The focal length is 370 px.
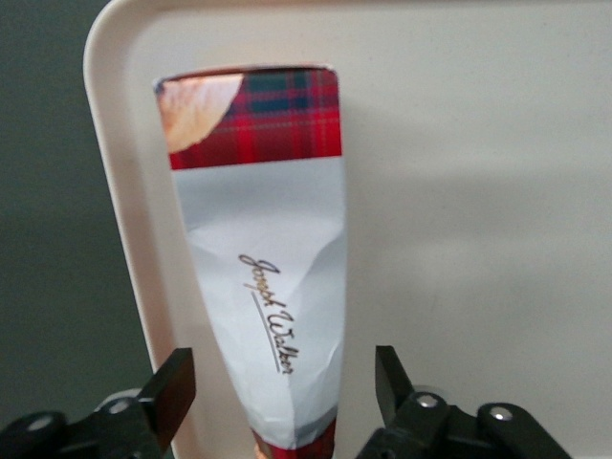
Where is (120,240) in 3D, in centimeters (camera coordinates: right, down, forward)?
(-8.8, 0.3, 17.2)

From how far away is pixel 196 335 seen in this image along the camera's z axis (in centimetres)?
18.7

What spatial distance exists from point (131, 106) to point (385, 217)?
117 mm

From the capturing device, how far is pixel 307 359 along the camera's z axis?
115 millimetres

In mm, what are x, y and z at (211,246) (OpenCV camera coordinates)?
(-28, 3, 106)

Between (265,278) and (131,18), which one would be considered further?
(131,18)

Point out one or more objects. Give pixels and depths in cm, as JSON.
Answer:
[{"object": "red cookie box", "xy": [263, 258], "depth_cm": 10.7}]

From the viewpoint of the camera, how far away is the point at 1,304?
0.182 m

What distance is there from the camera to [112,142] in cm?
15.2

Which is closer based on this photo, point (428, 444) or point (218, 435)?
point (428, 444)

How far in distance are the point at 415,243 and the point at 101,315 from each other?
15.9 cm

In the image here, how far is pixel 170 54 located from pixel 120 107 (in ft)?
0.097

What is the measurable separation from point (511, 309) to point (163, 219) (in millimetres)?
176

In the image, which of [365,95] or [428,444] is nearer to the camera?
[428,444]

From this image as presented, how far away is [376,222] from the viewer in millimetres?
170

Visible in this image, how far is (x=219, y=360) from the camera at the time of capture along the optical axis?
0.634 ft

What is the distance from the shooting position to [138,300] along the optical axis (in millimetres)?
172

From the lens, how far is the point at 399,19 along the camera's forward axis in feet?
0.462
